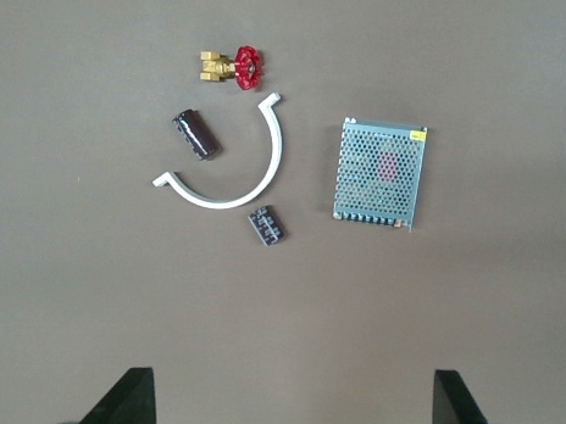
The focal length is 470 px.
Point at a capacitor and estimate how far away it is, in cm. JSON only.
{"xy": [190, 126], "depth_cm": 58.9}
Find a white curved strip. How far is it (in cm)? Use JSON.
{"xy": [168, 178], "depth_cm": 61.0}
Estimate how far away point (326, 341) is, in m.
0.664
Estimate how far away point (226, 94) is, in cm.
60.4
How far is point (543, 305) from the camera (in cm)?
62.8
